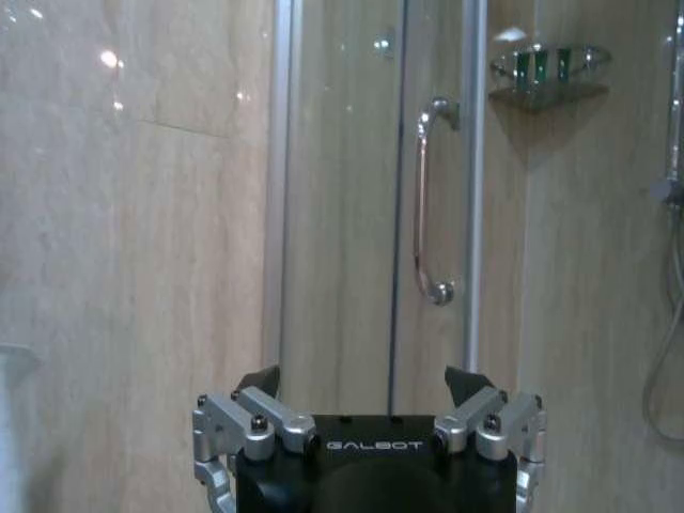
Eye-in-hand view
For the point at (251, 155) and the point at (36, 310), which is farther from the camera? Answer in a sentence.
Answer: That would be the point at (251, 155).
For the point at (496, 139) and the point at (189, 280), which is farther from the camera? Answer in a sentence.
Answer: That would be the point at (496, 139).
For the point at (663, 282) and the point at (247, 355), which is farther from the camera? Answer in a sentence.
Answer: That would be the point at (663, 282).
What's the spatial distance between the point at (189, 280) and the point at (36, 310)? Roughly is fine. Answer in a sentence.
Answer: I get 0.22 m.
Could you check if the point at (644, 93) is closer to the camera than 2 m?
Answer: Yep
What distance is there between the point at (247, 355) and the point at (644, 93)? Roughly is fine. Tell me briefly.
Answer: approx 1.06 m
